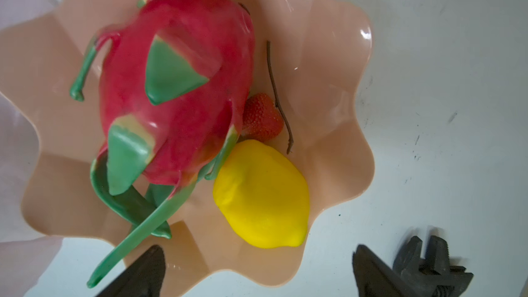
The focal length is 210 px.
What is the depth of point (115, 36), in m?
0.117
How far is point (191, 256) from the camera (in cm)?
17.7
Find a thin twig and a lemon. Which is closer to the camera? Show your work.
Thin twig: at (276, 97), depth ~ 18.1 cm
Lemon: at (259, 192), depth ~ 15.5 cm
Depths: 15.5 < 18.1
Answer: lemon
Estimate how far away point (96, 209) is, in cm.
16.5
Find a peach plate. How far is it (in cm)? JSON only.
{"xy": [324, 54], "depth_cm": 16.2}
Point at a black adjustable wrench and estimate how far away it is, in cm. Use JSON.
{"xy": [427, 266], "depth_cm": 24.0}
